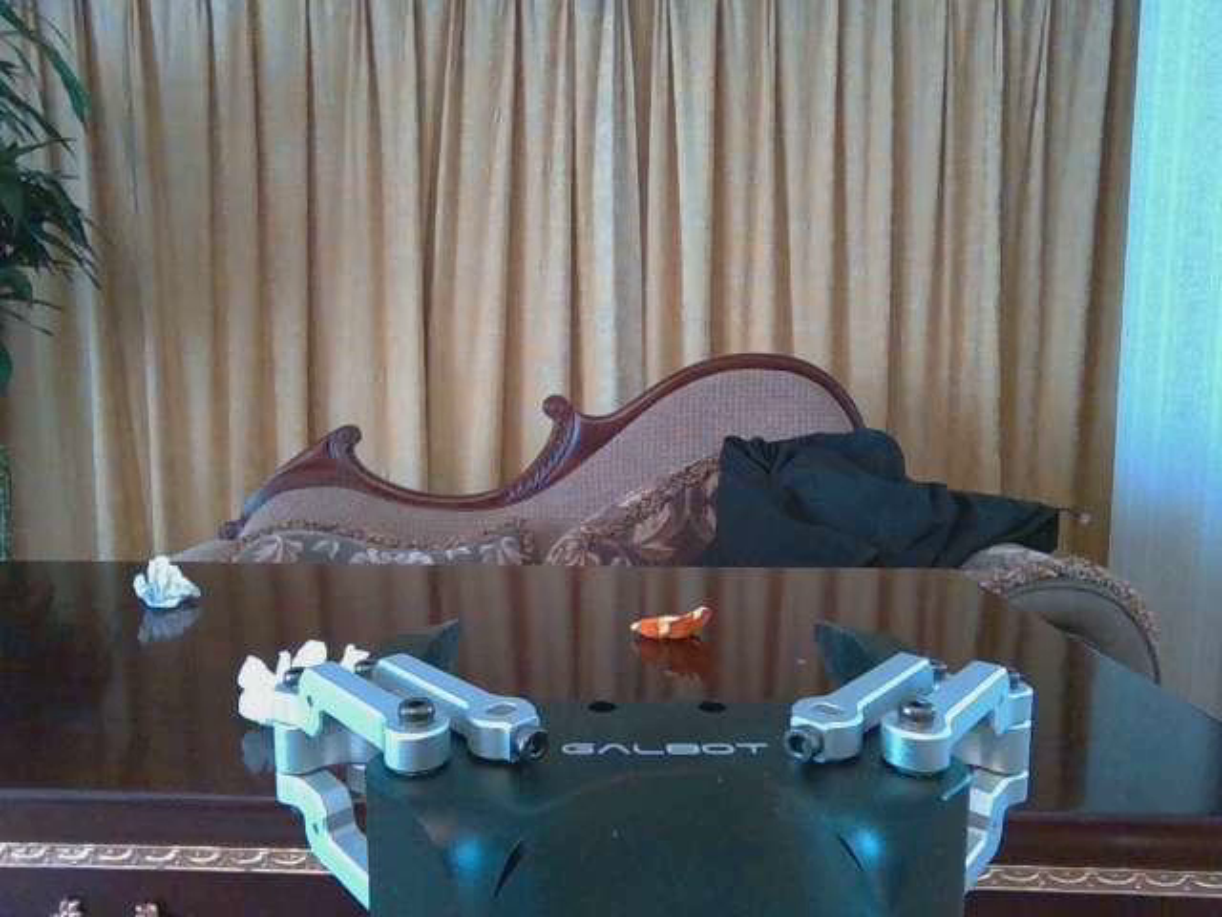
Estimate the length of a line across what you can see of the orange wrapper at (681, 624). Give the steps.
True size ≈ 5.5 cm
Endpoints: (638, 633), (711, 618)
Size in the image = sqrt((711 - 638)^2 + (633 - 618)^2) = 75 px
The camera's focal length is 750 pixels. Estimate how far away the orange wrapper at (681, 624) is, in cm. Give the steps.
Depth = focal length * true size / size in the image = 750 * 5.5 / 75 = 55.0 cm
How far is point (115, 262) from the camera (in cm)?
238.9
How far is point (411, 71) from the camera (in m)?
2.32
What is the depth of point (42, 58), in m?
2.29
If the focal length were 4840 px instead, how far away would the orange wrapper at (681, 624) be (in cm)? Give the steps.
Depth = focal length * true size / size in the image = 4840 * 5.5 / 75 = 354.9 cm
